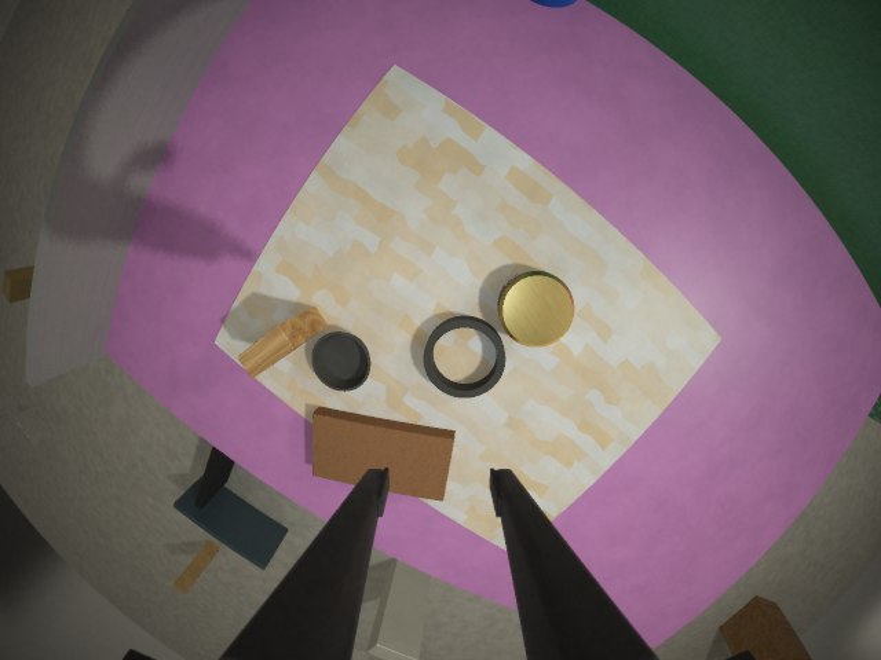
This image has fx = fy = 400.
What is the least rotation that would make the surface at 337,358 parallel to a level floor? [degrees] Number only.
0
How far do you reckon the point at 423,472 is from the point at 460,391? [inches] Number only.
4.9
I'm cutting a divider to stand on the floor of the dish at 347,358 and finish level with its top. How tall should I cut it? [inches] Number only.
0.7
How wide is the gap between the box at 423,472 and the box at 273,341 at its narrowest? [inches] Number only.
3.2
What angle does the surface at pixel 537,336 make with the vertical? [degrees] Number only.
90
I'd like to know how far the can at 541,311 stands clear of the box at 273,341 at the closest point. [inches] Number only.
8.2
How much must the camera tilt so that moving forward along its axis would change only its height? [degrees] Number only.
14
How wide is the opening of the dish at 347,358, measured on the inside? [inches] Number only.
2.7
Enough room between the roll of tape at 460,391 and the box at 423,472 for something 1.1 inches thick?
Yep
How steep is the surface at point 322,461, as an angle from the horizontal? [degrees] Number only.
0
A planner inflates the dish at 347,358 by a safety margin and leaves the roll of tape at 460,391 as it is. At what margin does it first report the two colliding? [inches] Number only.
2.5
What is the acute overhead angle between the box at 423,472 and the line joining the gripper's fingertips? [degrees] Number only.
8
